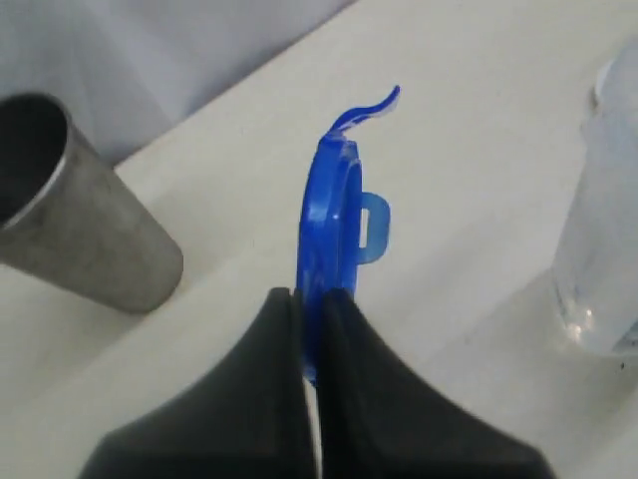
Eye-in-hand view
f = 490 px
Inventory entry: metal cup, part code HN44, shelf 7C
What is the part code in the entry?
HN44
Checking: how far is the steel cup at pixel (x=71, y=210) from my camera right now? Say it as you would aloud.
Twenty-five centimetres
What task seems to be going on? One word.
Grasping
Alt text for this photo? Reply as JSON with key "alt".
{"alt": "Dark gripper fingers and a blue plastic object above a pale surface, with a metal cup on the left and a clear container on the right"}
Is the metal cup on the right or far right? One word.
Left
